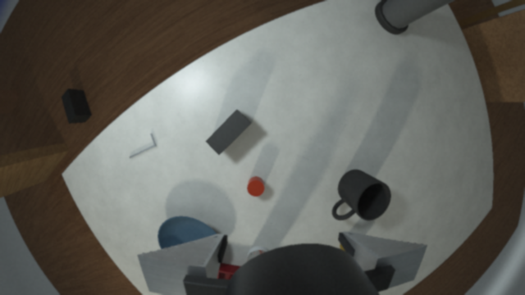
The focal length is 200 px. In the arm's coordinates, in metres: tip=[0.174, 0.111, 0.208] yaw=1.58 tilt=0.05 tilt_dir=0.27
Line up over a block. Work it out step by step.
Block: pixel (228, 132)
Spot straight below the gripper: (268, 162)
Error right in the picture ~ -0.068 m
Error up in the picture ~ 0.059 m
Picture right, in the arm's axes = (cos(yaw), sin(yaw)) = (cos(1.58), sin(1.58)) = (-0.009, 1.000)
Picture up, in the arm's axes = (-sin(yaw), cos(yaw)) = (-1.000, -0.009)
Move = error right * picture right + error up * picture up = -0.068 * (-0.009, 1.000) + 0.059 * (-1.000, -0.009) = (-0.058, -0.069) m
New position = tip + move = (0.174, 0.111) + (-0.058, -0.069) = (0.116, 0.042) m
Length of the move = sqrt((-0.058)**2 + (-0.069)**2) = 0.090 m
Lined up to begin with (within 0.02 m)? 0.090 >= 0.02, so no
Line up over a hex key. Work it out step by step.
Hex key: pixel (146, 149)
Spot straight below the gripper: (268, 162)
Error right in the picture ~ -0.251 m
Error up in the picture ~ 0.021 m
Picture right, in the arm's axes = (cos(yaw), sin(yaw)) = (cos(1.58), sin(1.58)) = (-0.009, 1.000)
Picture up, in the arm's axes = (-sin(yaw), cos(yaw)) = (-1.000, -0.009)
Move = error right * picture right + error up * picture up = -0.251 * (-0.009, 1.000) + 0.021 * (-1.000, -0.009) = (-0.019, -0.251) m
New position = tip + move = (0.174, 0.111) + (-0.019, -0.251) = (0.155, -0.140) m
Length of the move = sqrt((-0.019)**2 + (-0.251)**2) = 0.252 m
Lined up to begin with (within 0.02 m)? 0.252 >= 0.02, so no
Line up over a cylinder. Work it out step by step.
Cylinder: pixel (255, 186)
Spot straight below the gripper: (268, 162)
Error right in the picture ~ -0.023 m
Error up in the picture ~ -0.040 m
Picture right, in the arm's axes = (cos(yaw), sin(yaw)) = (cos(1.58), sin(1.58)) = (-0.009, 1.000)
Picture up, in the arm's axes = (-sin(yaw), cos(yaw)) = (-1.000, -0.009)
Move = error right * picture right + error up * picture up = -0.023 * (-0.009, 1.000) + (-0.040) * (-1.000, -0.009) = (0.040, -0.023) m
New position = tip + move = (0.174, 0.111) + (0.040, -0.023) = (0.214, 0.088) m
Length of the move = sqrt(0.040**2 + (-0.023)**2) = 0.046 m
Lined up to begin with (within 0.02 m)? 0.046 >= 0.02, so no
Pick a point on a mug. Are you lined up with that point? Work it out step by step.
Mug: pixel (367, 201)
Spot straight below the gripper: (268, 162)
Error right in the picture ~ 0.205 m
Error up in the picture ~ -0.076 m
Picture right, in the arm's axes = (cos(yaw), sin(yaw)) = (cos(1.58), sin(1.58)) = (-0.009, 1.000)
Picture up, in the arm's axes = (-sin(yaw), cos(yaw)) = (-1.000, -0.009)
Move = error right * picture right + error up * picture up = 0.205 * (-0.009, 1.000) + (-0.076) * (-1.000, -0.009) = (0.074, 0.206) m
New position = tip + move = (0.174, 0.111) + (0.074, 0.206) = (0.248, 0.317) m
Length of the move = sqrt(0.074**2 + 0.206**2) = 0.219 m
Lined up (within 0.02 m)? 0.219 >= 0.02, so no
